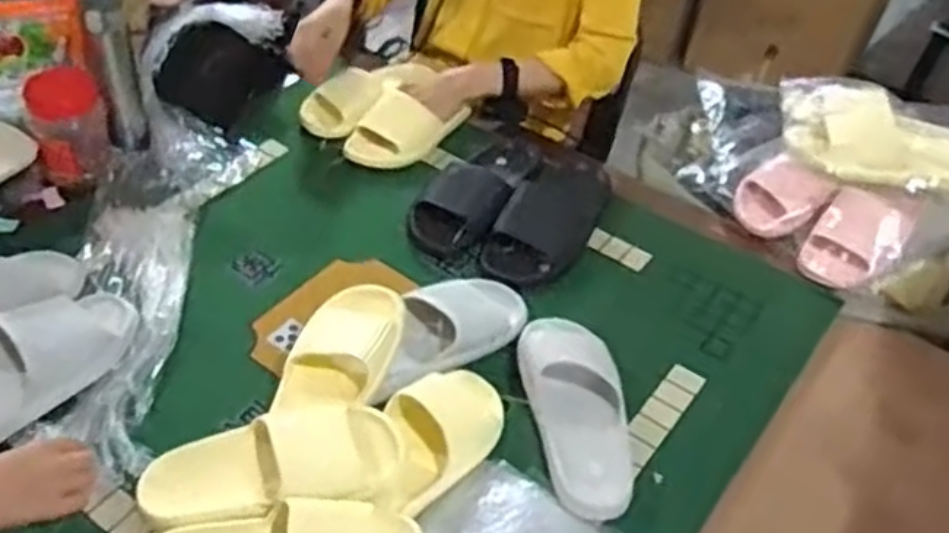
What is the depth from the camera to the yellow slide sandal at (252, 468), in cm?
83.3
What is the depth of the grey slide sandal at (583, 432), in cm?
91.9
